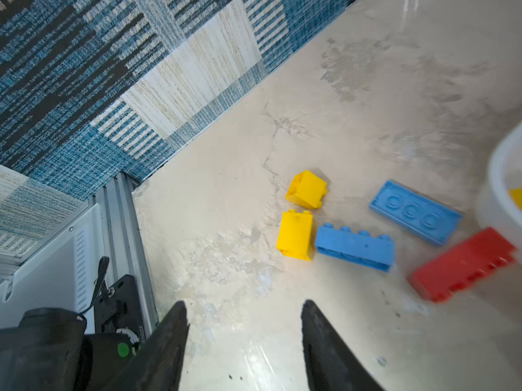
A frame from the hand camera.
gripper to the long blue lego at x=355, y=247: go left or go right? Right.
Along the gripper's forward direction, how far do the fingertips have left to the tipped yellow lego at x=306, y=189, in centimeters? 16.1 centimeters.
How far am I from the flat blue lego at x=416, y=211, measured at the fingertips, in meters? 0.199 meters.
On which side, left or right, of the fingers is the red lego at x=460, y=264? Right.
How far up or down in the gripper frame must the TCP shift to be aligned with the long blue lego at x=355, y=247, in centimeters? Down by 3.9 centimeters.
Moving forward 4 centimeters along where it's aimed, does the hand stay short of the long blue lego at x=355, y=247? Yes.
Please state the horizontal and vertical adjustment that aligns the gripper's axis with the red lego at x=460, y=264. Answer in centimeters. Right by 16.0 centimeters and down by 2.9 centimeters.
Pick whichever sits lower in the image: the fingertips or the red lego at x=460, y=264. The fingertips.
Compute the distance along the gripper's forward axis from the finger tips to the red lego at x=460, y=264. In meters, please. 0.063 meters.
